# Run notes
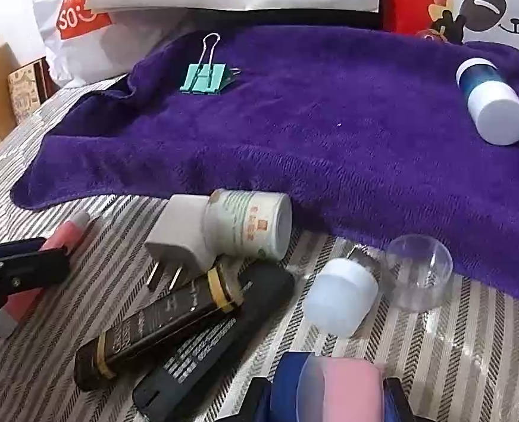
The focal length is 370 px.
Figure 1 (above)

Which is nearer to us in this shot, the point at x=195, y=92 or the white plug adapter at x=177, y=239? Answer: The white plug adapter at x=177, y=239
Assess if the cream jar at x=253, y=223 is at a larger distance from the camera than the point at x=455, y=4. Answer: No
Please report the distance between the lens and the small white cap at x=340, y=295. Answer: ~12.4 centimeters
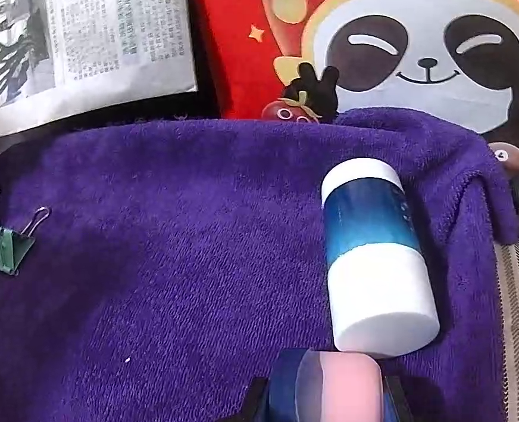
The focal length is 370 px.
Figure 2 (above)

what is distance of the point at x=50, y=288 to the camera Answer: ~17.9 centimeters
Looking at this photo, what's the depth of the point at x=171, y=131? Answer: ~20.2 centimeters
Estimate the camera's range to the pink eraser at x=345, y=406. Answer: ~9.3 centimeters
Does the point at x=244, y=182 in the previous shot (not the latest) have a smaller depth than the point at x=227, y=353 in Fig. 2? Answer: No
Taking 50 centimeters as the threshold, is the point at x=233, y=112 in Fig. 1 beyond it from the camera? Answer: No
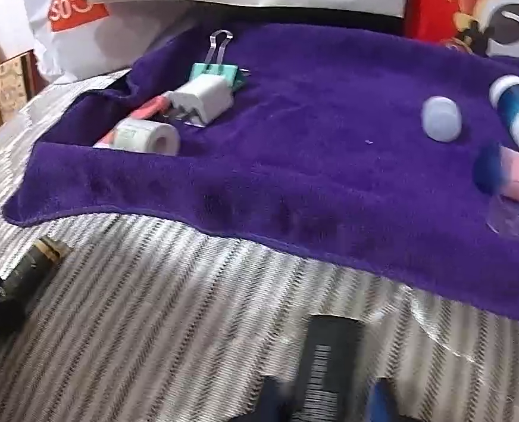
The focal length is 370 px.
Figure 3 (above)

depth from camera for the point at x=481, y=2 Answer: ~22.0 centimeters
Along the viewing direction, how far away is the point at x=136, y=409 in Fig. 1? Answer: ~12.3 centimeters
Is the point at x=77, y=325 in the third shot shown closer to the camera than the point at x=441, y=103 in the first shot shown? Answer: Yes
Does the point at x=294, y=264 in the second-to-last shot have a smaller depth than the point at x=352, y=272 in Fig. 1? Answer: No
